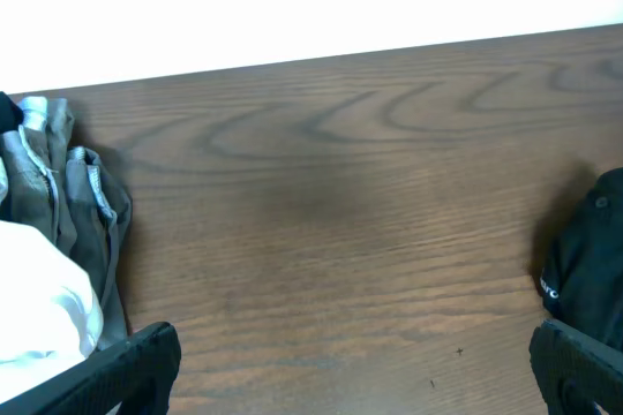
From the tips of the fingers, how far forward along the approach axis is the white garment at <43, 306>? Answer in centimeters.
10.5 cm

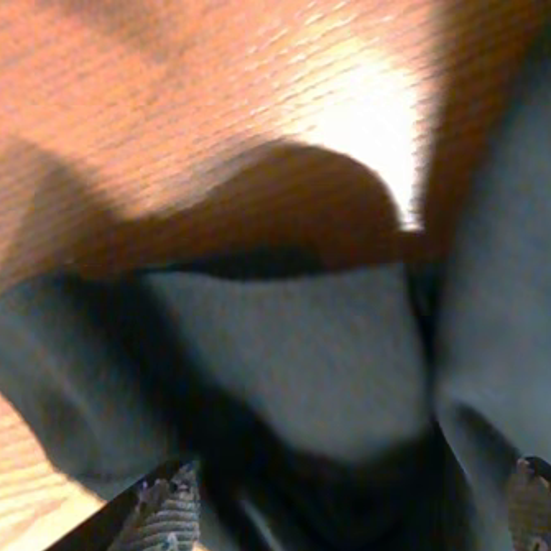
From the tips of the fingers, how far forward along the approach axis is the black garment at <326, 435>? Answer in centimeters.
5.4 cm

